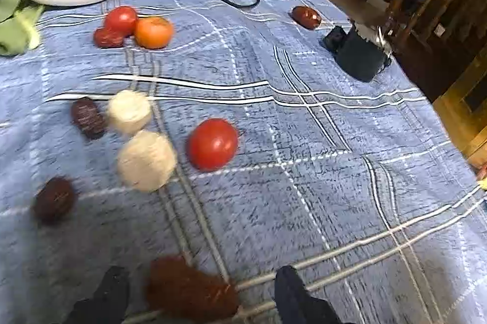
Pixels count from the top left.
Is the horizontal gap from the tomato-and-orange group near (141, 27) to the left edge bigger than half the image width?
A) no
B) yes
A) no
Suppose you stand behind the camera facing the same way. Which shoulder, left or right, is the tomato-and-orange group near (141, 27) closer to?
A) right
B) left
B) left
